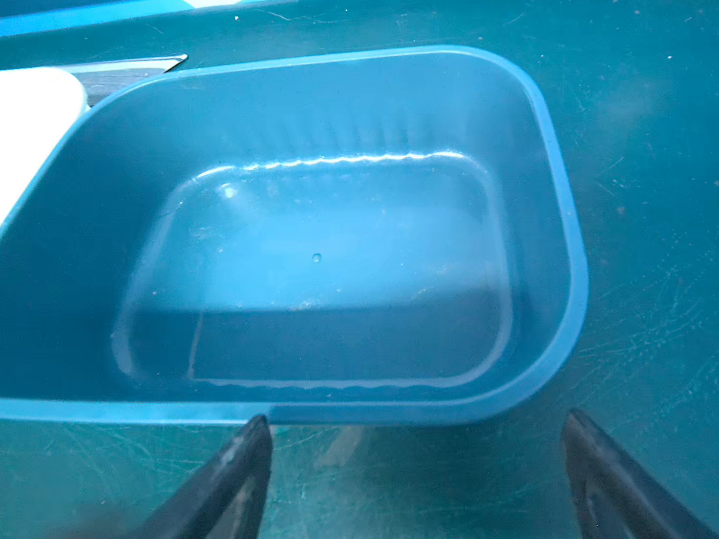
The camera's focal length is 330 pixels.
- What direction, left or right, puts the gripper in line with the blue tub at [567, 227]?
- Right.
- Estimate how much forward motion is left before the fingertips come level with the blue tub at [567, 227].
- Around 0.043 m.
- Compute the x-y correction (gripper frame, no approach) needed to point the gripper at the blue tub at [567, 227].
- 0.057 m to the right, 0.040 m up.
